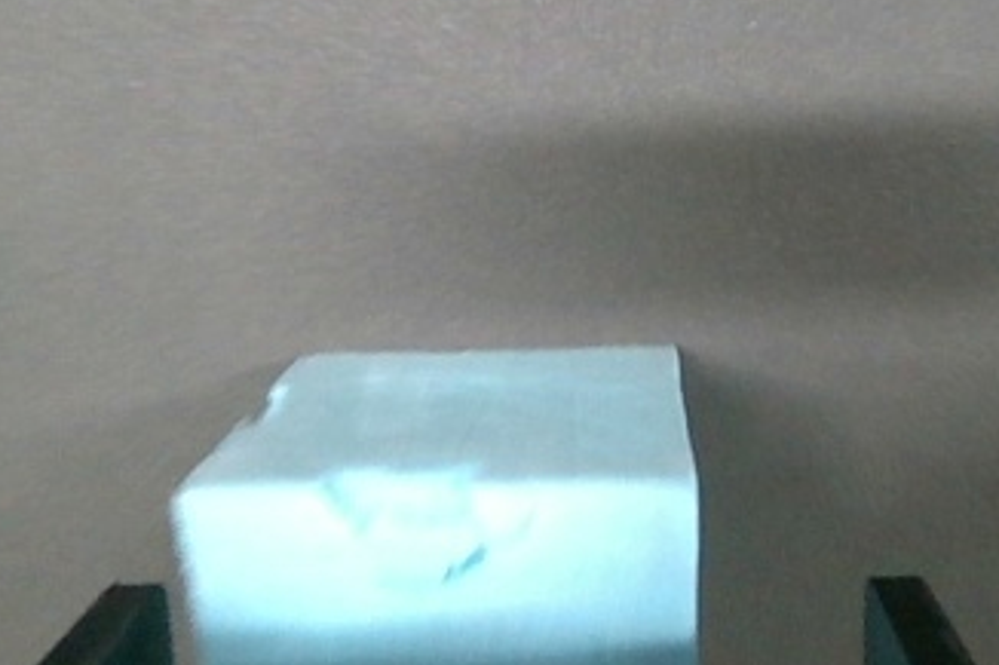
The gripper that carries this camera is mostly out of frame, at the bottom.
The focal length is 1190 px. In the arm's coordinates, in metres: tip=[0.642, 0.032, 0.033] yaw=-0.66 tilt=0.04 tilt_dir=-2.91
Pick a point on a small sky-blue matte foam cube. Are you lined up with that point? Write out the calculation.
Small sky-blue matte foam cube: at (452, 638)
Spot straight below the gripper: (523, 658)
Gap right in the picture ~ -0.005 m
Gap up in the picture ~ 0.019 m
Picture right, in the arm's axes = (cos(yaw), sin(yaw)) = (cos(-0.66), sin(-0.66)) = (0.790, -0.613)
Picture up, in the arm's axes = (-sin(yaw), cos(yaw)) = (0.613, 0.790)
Move = gap right * picture right + gap up * picture up = -0.005 * (0.790, -0.613) + 0.019 * (0.613, 0.790) = (0.008, 0.018) m
Goal = tip + move = (0.642, 0.032) + (0.008, 0.018) = (0.650, 0.050) m
Length of the move = sqrt(0.008**2 + 0.018**2) = 0.01970 m
Lined up (within 0.02 m)? 0.01970 < 0.02, so yes
